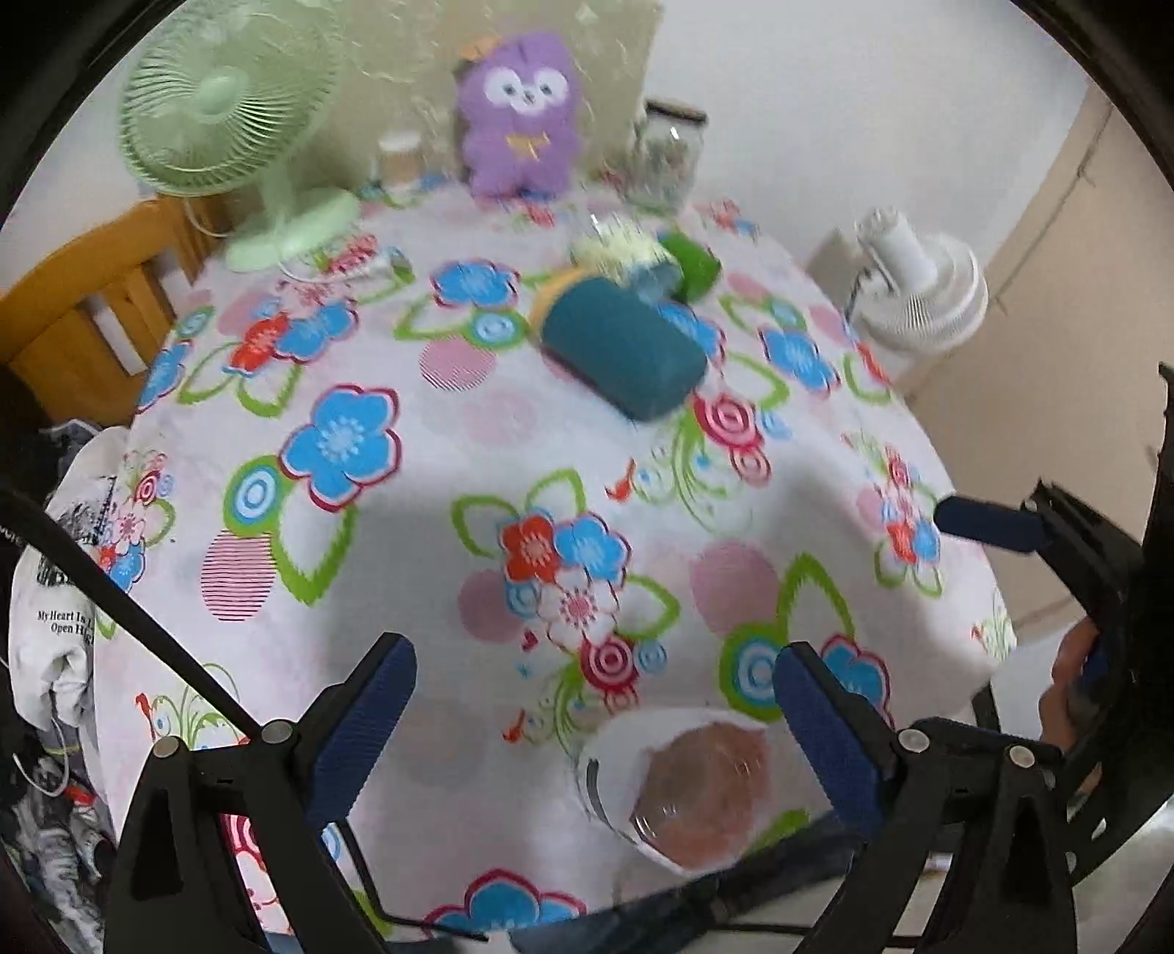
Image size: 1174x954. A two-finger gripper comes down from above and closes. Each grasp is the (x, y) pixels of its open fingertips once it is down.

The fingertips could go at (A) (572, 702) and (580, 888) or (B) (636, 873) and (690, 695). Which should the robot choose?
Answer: B

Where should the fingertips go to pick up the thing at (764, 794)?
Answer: [[629, 876], [710, 690]]

